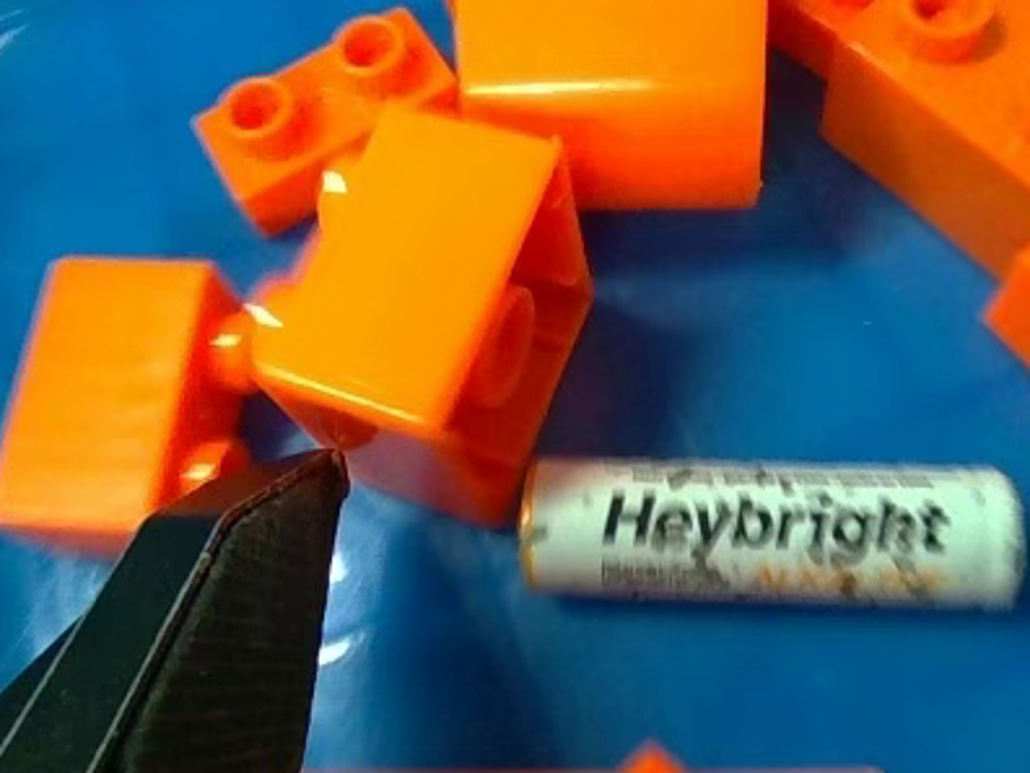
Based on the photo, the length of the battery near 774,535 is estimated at 0.050 metres.
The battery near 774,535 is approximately 0.014 metres in width.
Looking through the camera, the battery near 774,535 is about 0.101 metres away.
